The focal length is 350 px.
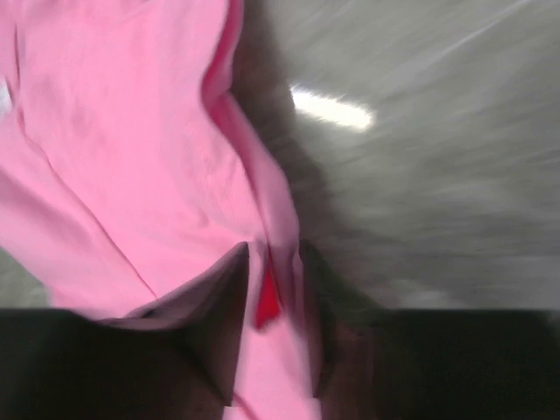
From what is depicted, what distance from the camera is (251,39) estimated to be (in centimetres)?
16.8

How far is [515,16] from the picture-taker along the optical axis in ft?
0.413

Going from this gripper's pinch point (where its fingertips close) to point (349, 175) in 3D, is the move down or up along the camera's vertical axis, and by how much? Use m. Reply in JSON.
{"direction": "up", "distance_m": 0.034}

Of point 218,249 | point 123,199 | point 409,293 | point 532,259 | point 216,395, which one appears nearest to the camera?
point 216,395

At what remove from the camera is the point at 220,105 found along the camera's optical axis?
0.167m

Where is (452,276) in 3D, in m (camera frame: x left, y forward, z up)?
(-0.075, 0.156, -0.031)

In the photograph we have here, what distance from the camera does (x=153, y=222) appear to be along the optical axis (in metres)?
0.210

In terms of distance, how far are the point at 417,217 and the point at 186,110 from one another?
0.125 m

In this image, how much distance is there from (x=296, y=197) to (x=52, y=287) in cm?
22.1

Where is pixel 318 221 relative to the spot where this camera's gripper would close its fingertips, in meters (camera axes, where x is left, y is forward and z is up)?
(-0.022, 0.027, 0.012)

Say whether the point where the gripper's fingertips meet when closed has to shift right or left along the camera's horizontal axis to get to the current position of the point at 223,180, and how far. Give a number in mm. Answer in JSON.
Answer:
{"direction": "left", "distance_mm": 26}

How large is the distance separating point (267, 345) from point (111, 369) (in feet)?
0.524

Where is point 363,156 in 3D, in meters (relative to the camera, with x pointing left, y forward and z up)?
(-0.035, 0.160, 0.024)

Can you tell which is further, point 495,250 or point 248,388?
point 248,388

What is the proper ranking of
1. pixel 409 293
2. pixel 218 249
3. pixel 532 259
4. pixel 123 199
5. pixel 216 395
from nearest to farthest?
pixel 216 395 < pixel 532 259 < pixel 409 293 < pixel 218 249 < pixel 123 199

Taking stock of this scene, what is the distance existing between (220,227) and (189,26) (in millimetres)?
103

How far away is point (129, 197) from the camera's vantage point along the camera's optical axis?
217 mm

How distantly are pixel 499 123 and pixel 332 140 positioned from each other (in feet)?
0.225

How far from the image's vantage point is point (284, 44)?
0.532 ft

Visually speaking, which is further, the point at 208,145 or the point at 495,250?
the point at 208,145

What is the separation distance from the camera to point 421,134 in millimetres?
148

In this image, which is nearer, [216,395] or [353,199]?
[216,395]

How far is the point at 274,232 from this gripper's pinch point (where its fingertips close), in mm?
8

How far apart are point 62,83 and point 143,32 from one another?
3.21 inches

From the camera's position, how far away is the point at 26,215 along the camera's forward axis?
0.263 metres

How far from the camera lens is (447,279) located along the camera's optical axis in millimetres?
157

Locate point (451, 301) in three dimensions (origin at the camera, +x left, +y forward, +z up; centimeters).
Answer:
(-7.6, 15.8, -4.3)
